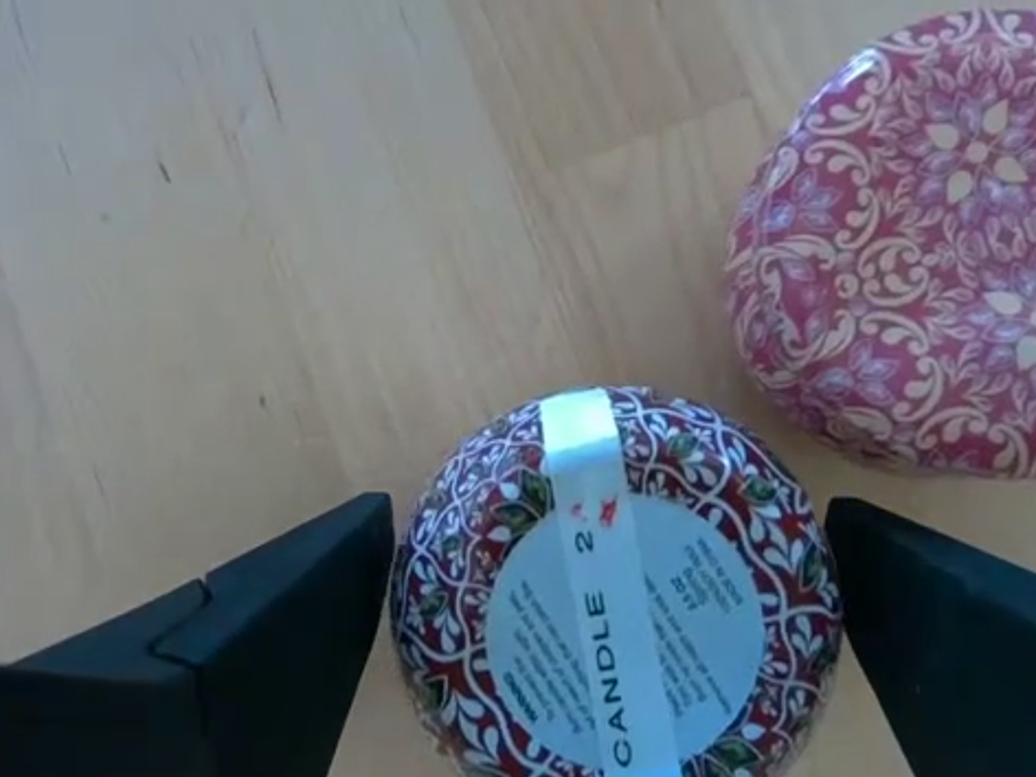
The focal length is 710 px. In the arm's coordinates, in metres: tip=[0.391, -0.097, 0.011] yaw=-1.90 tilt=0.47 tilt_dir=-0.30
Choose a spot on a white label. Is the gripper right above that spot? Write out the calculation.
White label: at (701, 593)
Going straight down, the gripper lands at: (605, 526)
Offset right in the image ≈ 0.010 m
Offset up in the image ≈ -0.006 m
Image right, in the arm's axes = (cos(yaw), sin(yaw)) = (cos(-1.90), sin(-1.90)) = (-0.323, -0.946)
Image up, in the arm's axes = (-sin(yaw), cos(yaw)) = (0.946, -0.323)
Move = offset right · image right + offset up · image up = 0.010 · (-0.323, -0.946) + (-0.006) · (0.946, -0.323) = (-0.009, -0.008) m
New position = tip + move = (0.391, -0.097) + (-0.009, -0.008) = (0.382, -0.105) m
Length of the move = √((-0.009)² + (-0.008)²) = 0.012 m
Lined up (within 0.02 m)? 0.012 < 0.02, so yes
